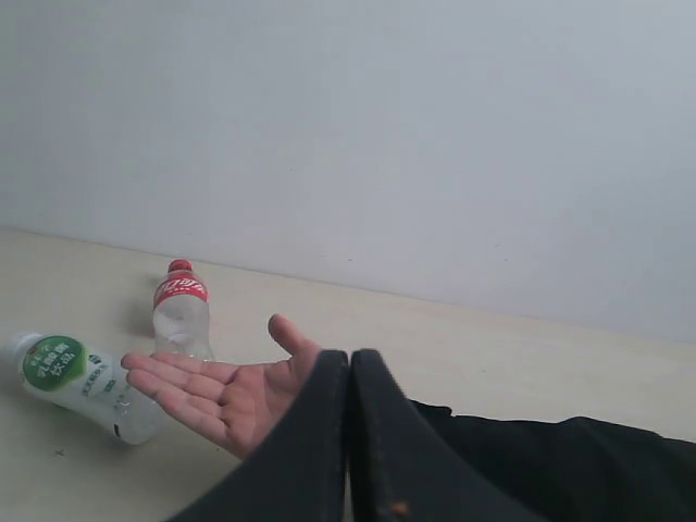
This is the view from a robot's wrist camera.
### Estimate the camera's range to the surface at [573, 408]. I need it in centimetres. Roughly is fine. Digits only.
60

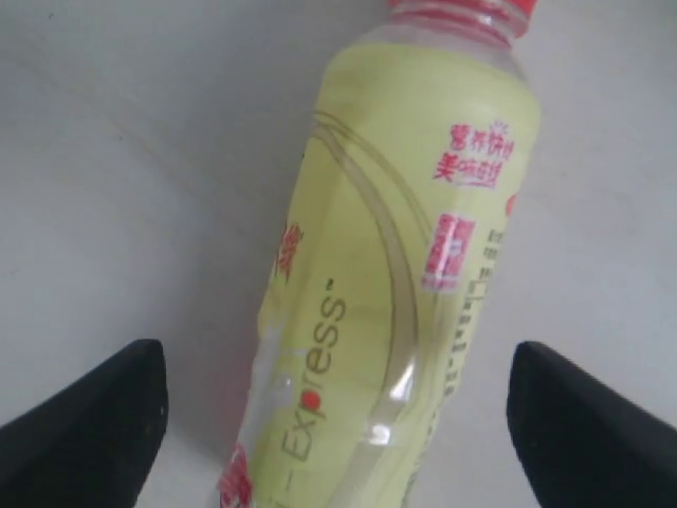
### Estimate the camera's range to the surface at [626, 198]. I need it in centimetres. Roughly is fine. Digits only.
18

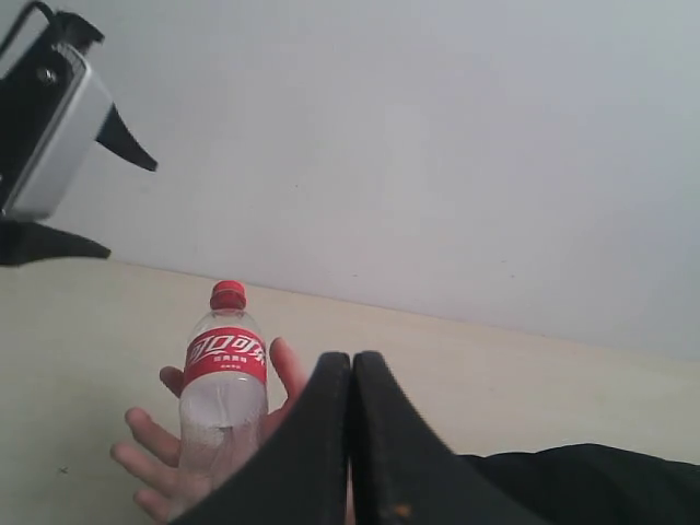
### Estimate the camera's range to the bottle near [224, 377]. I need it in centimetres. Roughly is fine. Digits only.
28

